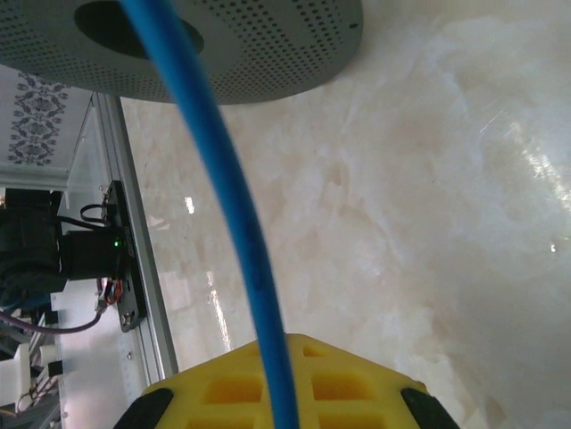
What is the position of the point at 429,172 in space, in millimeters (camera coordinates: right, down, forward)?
(67, -21, 163)

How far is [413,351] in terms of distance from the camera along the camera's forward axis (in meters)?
0.17

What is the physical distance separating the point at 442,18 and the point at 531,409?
0.17 m

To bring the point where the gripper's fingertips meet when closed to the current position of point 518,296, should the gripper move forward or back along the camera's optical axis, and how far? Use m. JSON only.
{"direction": "forward", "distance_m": 0.043}

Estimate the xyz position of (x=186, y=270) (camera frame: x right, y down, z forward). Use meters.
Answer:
(-0.096, 0.050, 0.339)

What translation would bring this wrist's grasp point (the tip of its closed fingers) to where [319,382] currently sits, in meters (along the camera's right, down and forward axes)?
(0.006, -0.002, -0.023)

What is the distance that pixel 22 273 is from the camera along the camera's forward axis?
0.36 meters

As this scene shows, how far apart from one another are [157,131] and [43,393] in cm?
85.1

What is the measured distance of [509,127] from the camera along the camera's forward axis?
0.14 meters

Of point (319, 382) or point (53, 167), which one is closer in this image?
point (319, 382)

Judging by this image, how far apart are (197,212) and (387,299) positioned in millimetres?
203

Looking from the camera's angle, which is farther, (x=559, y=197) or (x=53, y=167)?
(x=53, y=167)

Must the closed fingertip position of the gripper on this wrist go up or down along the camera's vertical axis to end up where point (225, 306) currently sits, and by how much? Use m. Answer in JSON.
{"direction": "down", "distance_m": 0.037}

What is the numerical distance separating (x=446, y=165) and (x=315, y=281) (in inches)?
3.97

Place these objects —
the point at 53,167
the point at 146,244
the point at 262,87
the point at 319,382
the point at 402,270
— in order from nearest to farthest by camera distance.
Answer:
the point at 319,382 → the point at 402,270 → the point at 262,87 → the point at 146,244 → the point at 53,167

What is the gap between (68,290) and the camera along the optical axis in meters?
0.72

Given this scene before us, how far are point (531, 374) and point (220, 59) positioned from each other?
19.0 cm

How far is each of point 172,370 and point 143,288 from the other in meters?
0.10

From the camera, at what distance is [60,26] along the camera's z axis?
0.14 meters

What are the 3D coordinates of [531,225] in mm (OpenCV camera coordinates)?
(94, 3, 134)

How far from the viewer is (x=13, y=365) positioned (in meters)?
0.92

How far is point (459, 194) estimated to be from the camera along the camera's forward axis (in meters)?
0.15

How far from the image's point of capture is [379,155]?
0.602ft

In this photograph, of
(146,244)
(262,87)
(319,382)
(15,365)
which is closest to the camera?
(319,382)

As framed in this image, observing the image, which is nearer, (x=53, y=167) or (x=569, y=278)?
(x=569, y=278)

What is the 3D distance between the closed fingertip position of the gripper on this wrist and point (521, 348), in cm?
10.1

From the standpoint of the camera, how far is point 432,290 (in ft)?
0.53
